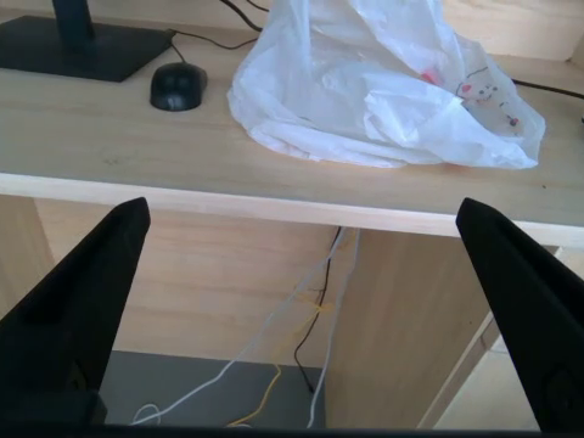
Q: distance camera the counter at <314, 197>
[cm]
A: Roughly 26.8 centimetres
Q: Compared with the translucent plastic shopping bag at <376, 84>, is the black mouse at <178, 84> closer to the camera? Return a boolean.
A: False
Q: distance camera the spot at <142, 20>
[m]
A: Roughly 0.598 metres
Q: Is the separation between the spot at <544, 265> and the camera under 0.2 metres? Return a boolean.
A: True
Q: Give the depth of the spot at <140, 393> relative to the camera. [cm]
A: Roughly 99.8 centimetres
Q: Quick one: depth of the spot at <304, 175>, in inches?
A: Roughly 11.4 inches
